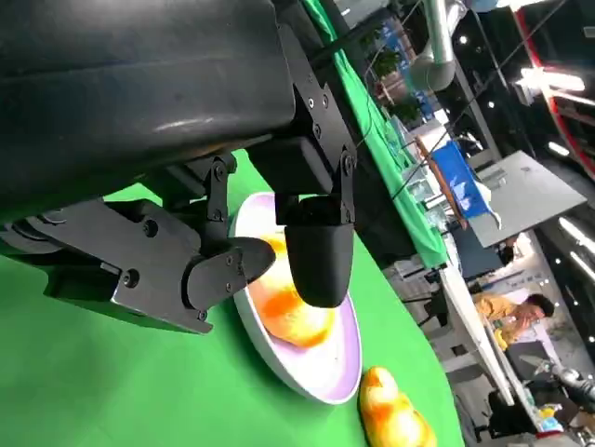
the table bread at 395,420 depth estimate: 34.3 cm.
point-to-point distance the plate at 327,370–the table bread at 395,420: 8.5 cm.
farther item, the plate at 327,370 vs the spot at 551,128: The spot at 551,128.
real distance the spot at 551,128 to the spot at 329,345: 635.4 cm.
the spot at 580,89 distance from viewpoint: 456.3 cm.
distance camera to the spot at 329,345: 35.4 cm.
